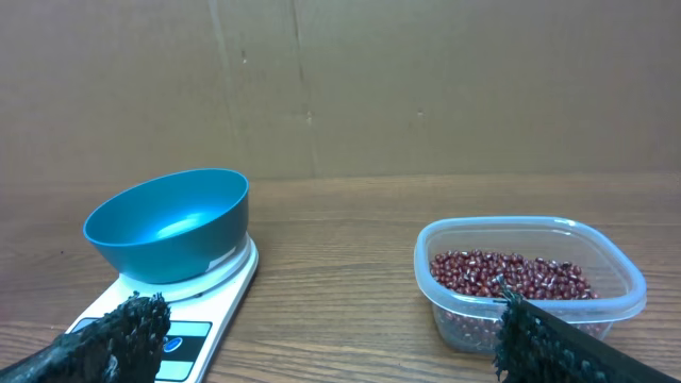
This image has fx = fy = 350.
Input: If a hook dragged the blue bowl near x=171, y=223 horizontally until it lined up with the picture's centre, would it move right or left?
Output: right
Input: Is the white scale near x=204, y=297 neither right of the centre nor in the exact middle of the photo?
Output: yes
